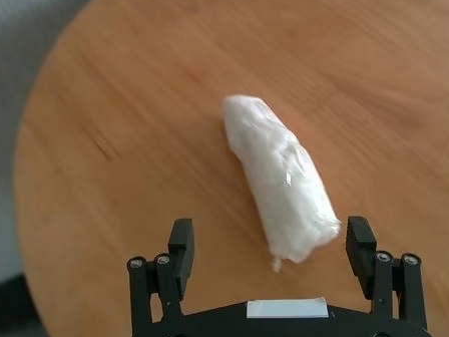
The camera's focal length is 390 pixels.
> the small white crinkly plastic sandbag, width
about 4.7 cm
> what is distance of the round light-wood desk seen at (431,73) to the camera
about 37.1 cm
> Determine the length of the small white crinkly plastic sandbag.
about 12.6 cm
